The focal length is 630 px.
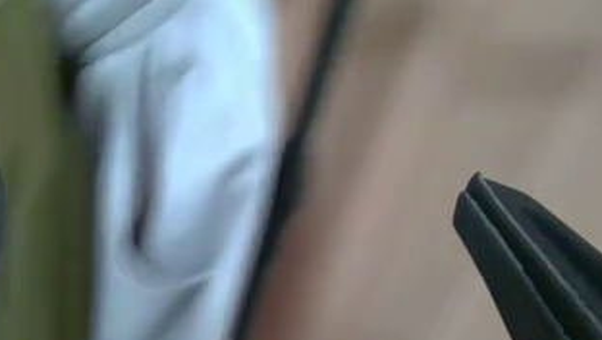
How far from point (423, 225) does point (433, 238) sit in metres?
0.031

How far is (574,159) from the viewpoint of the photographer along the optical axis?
0.852 metres

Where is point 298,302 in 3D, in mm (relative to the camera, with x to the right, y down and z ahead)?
(-8, 205, 966)

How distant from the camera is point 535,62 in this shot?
76.7 centimetres

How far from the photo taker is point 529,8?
28.63 inches

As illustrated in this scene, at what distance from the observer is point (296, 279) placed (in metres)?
0.938

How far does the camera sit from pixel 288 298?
0.959 m

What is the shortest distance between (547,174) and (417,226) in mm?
172

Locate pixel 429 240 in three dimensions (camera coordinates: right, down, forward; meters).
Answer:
(0.175, 0.101, 0.918)

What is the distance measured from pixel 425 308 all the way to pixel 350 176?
11.52 inches

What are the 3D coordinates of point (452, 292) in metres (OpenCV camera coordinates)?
(0.223, 0.187, 0.985)

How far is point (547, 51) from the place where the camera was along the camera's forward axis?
0.760m

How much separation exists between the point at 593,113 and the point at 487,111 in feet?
0.405

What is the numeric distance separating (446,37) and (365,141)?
152mm

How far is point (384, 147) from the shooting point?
816mm

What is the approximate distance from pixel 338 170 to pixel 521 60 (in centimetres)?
24.1

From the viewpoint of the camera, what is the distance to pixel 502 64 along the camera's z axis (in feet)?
2.504

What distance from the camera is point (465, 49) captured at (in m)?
0.748
